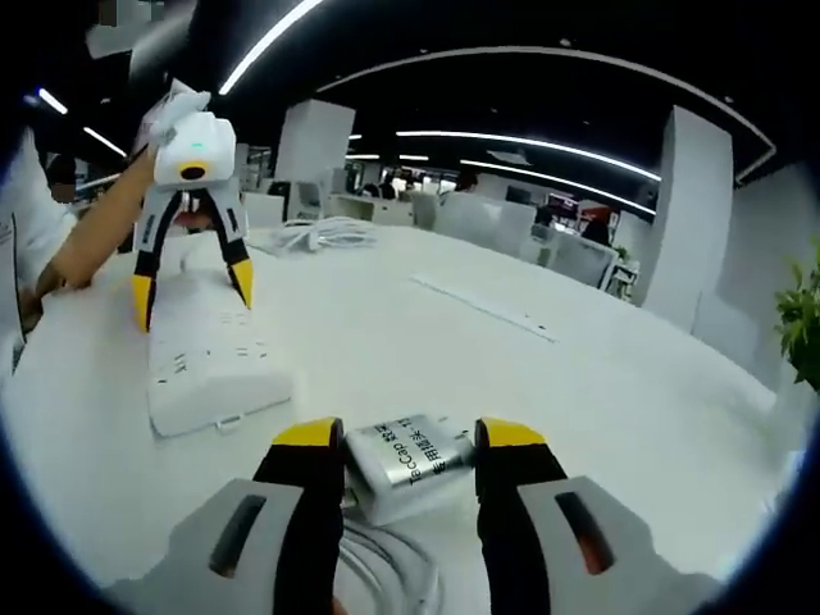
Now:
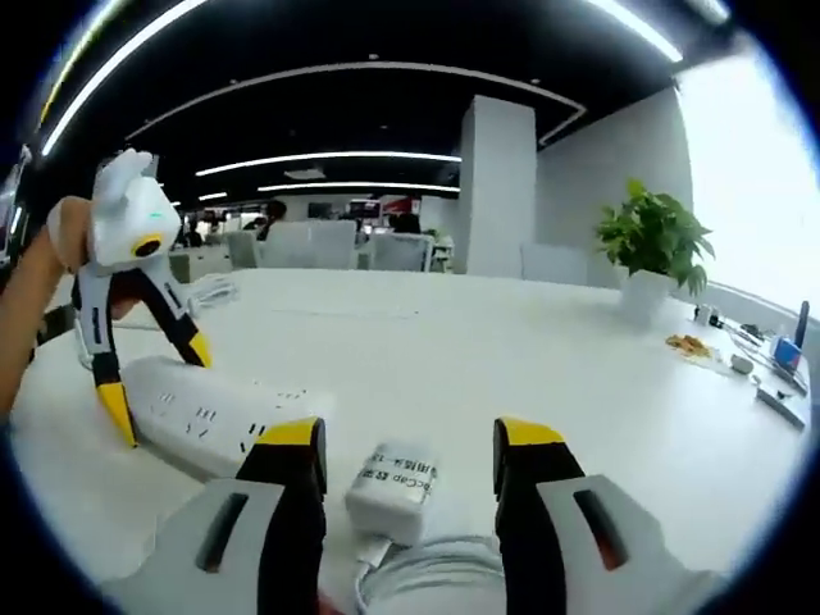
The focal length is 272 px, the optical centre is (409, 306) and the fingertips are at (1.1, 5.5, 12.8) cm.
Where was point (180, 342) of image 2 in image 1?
[228, 263]
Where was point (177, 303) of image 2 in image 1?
[235, 227]
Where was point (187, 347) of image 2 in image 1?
[231, 270]
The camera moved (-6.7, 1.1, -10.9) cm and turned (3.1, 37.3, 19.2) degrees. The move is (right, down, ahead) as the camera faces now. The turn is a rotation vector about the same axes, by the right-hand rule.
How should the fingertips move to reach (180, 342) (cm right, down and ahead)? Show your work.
Same point in image 1: (228, 263)
Lens distortion: noticeable, but triangulation still works here
Corrected for the turn = (228, 263) rotated by (-3.1, -37.3, -19.2) degrees = (-388, 444)
Disparity in x = -388 - 180 = -568 px
Pixels from centre = -388 - 409 = -797 px
Depth = (focal length · move right - pixels from centre · move ahead) / disparity = (272 · (-6.7) - (-797) · (-10.9)) / (-568) = (-1822.4 - 8687.3) / (-568) = -10509.7 / (-568) = 18.5 cm
Right of the camera ≈ -21.5 cm
Down from the camera ≈ 3.4 cm
Offset = (right, down, depth) - fingertips = (-21.5, 3.4, 18.5) - (1.1, 5.5, 12.8) = (-22.6, -2.1, 5.7) cm
Between the fingers? no
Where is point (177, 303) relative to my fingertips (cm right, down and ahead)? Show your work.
Same point in image 1: (235, 227)
Lens distortion: noticeable, but triangulation still works here
Corrected for the turn = (235, 227) rotated by (-3.1, -37.3, -19.2) degrees = (-387, 350)
Disparity in x = -387 - 177 = -564 px
Pixels from centre = -387 - 409 = -796 px
Depth = (focal length · move right - pixels from centre · move ahead) / disparity = (272 · (-6.7) - (-796) · (-10.9)) / (-564) = (-1822.4 - 8676.4) / (-564) = -10498.8 / (-564) = 18.6 cm
Right of the camera ≈ -21.8 cm
Down from the camera ≈ -0.3 cm
Offset = (right, down, depth) - fingertips = (-21.8, -0.3, 18.6) - (1.1, 5.5, 12.8) = (-22.9, -5.8, 5.8) cm
Between the fingers? no
